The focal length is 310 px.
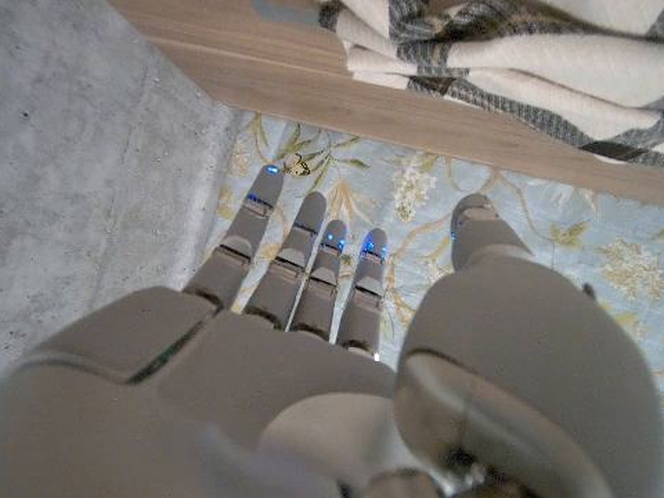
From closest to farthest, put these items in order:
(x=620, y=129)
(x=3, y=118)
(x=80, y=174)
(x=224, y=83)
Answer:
(x=620, y=129) < (x=3, y=118) < (x=80, y=174) < (x=224, y=83)

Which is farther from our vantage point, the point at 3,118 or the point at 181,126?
the point at 181,126

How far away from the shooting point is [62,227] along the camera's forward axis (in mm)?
391

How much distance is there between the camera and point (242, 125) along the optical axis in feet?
1.969

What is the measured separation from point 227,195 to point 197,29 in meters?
0.272

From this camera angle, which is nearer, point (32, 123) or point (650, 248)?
point (32, 123)

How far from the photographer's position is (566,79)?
0.199 metres

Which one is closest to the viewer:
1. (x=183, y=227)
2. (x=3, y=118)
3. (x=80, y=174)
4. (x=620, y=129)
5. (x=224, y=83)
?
(x=620, y=129)

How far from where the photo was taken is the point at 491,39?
196 millimetres

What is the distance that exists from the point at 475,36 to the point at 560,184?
0.374 metres

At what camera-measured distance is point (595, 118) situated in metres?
0.226

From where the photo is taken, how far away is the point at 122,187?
455 millimetres

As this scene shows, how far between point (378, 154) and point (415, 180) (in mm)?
77

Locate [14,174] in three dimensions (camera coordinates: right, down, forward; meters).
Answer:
(-0.340, -0.073, 0.334)

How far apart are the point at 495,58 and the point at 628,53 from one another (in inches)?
2.68

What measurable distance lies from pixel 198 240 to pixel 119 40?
309 millimetres

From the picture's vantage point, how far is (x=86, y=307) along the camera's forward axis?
0.445 m

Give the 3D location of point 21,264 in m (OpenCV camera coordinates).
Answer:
(-0.360, 0.018, 0.358)

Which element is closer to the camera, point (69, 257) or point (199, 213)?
point (69, 257)

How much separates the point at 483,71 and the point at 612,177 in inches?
13.07

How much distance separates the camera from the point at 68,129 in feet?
1.221

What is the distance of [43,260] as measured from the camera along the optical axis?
14.92 inches

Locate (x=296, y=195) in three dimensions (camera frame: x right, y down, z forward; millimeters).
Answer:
(-64, -89, 565)
